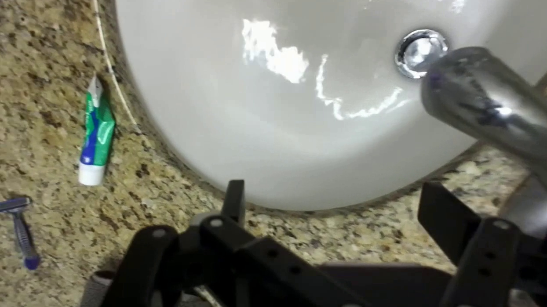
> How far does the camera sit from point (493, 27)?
approx. 22.7 cm
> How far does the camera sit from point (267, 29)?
approx. 26.6 cm
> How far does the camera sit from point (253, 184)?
approx. 32.4 cm
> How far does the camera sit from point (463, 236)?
approx. 12.6 cm
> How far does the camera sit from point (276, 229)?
approx. 32.6 cm
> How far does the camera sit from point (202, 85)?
approx. 30.0 cm
